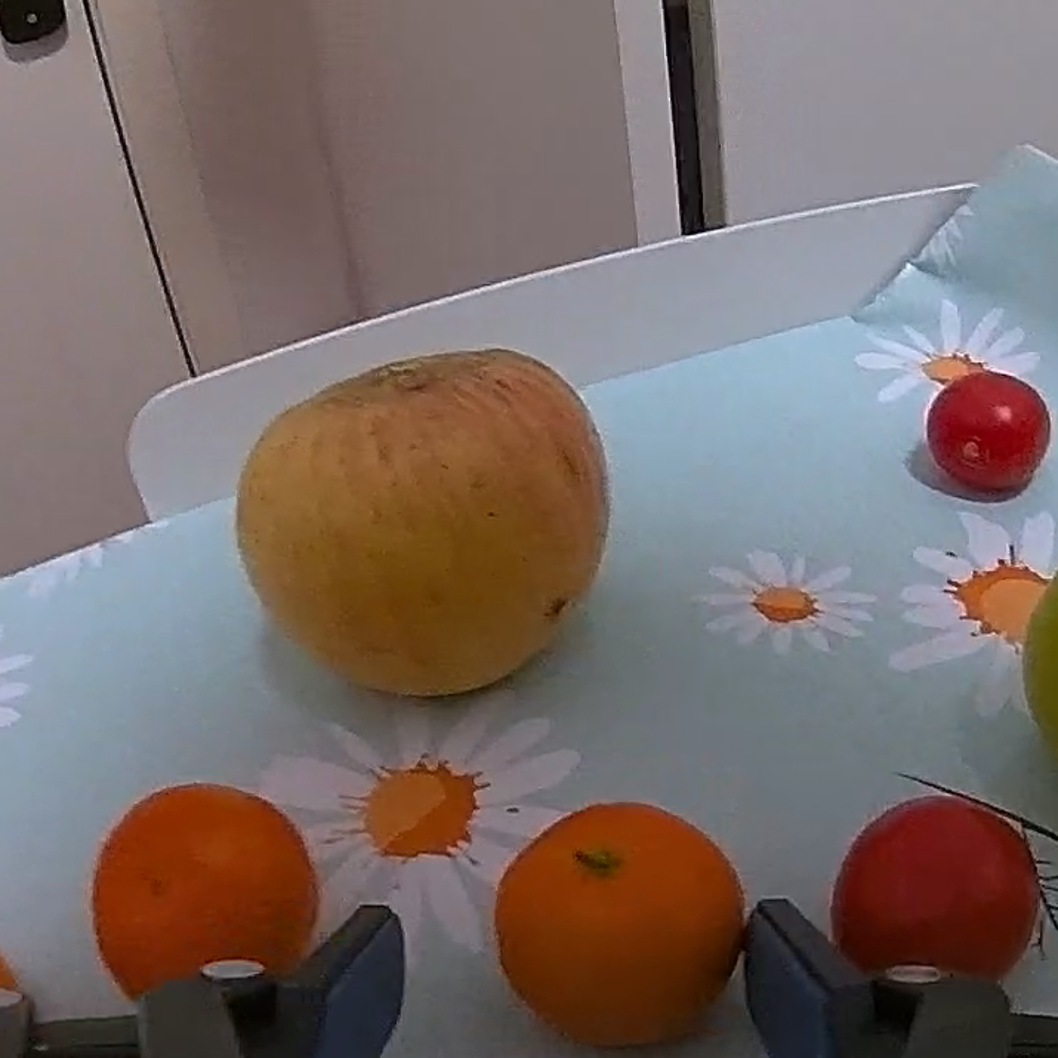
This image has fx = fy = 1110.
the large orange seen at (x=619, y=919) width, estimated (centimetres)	4
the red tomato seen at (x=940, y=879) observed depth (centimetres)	15
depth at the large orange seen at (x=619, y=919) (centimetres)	15
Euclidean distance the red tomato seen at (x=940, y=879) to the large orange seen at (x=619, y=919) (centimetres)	5
